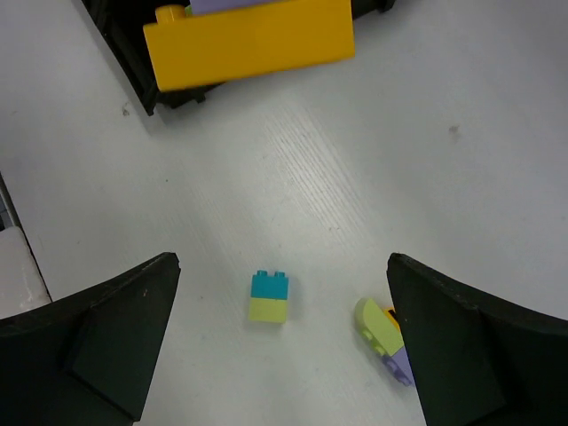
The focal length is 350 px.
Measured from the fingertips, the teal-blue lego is 15.7 cm away.
